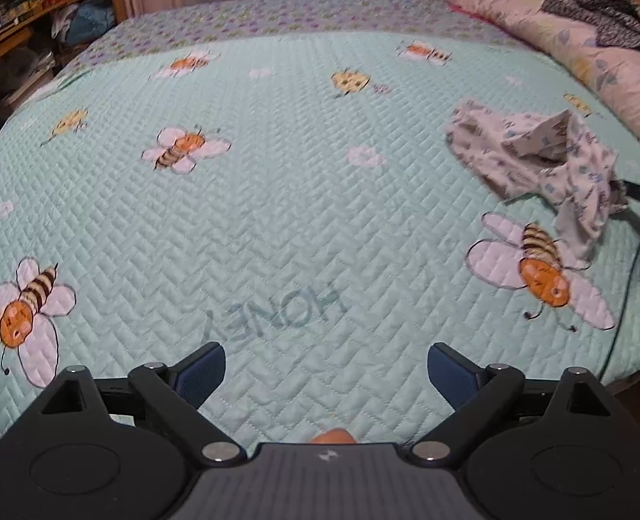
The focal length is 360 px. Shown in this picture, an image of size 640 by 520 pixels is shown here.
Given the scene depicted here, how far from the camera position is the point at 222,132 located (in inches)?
19.77

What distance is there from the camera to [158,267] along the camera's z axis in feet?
1.130

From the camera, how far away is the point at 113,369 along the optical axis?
27.4 centimetres

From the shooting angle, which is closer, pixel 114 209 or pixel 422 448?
pixel 422 448

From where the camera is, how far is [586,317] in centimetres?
30.6

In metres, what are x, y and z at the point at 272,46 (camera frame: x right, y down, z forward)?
(-0.119, -0.529, 0.770)

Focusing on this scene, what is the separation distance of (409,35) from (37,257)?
103.9 centimetres

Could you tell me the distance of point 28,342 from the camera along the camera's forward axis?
0.914ft

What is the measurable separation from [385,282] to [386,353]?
0.073 m

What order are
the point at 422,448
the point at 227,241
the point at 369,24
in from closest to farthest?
the point at 422,448 → the point at 227,241 → the point at 369,24

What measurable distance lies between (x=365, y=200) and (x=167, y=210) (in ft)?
0.766

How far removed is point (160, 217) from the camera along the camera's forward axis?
15.34 inches

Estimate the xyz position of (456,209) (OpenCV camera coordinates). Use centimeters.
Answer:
(16.1, -6.0, 39.8)

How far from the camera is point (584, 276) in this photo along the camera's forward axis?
337 mm

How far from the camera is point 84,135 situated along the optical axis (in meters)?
0.530

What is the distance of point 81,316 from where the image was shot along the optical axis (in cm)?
30.5

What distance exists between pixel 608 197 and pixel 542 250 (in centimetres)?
12.6

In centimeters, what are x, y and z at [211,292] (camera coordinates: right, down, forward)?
(-10.3, 3.1, 32.7)

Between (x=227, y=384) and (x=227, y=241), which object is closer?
(x=227, y=384)

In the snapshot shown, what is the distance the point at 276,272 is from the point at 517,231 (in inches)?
11.07

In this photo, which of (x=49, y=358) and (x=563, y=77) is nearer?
(x=49, y=358)

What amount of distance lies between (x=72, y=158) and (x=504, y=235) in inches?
25.95

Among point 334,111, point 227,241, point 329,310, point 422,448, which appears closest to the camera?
point 422,448
